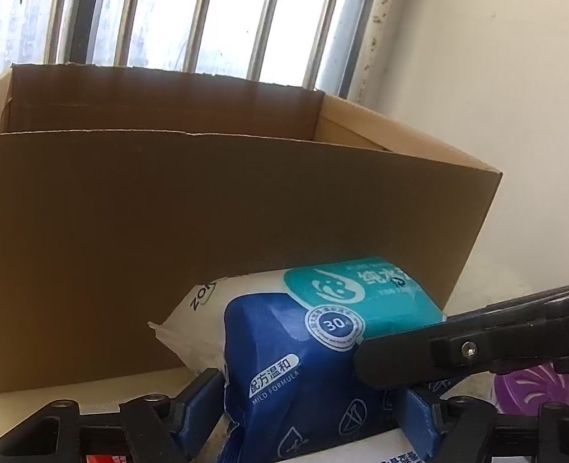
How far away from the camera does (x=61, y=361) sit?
0.139 m

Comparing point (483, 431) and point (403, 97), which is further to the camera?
point (403, 97)

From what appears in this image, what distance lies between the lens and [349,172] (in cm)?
15.4

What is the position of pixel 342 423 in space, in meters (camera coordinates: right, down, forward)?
(0.018, 0.058, 0.116)

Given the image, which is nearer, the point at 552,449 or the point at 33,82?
the point at 552,449

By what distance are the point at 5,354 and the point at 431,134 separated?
74.2 cm

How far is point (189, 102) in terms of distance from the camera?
0.314 meters

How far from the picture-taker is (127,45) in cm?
53.7

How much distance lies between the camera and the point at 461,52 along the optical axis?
647 millimetres

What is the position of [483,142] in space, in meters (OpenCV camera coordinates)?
(0.328, -0.156, 0.622)

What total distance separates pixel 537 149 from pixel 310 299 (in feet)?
1.868

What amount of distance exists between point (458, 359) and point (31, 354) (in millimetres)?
145

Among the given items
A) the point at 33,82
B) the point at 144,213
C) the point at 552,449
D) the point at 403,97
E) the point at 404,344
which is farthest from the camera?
the point at 403,97

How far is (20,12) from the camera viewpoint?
1.562 feet

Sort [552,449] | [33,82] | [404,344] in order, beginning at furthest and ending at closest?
[33,82] > [404,344] > [552,449]

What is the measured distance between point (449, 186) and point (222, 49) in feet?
1.894

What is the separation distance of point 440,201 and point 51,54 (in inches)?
22.33

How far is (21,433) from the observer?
6.8cm

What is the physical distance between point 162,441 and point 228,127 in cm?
29.8

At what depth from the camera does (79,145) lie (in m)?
0.111

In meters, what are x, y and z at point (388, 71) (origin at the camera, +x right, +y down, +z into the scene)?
(0.213, -0.339, 0.802)

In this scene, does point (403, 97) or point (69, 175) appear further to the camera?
point (403, 97)

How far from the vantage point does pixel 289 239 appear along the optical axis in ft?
0.519
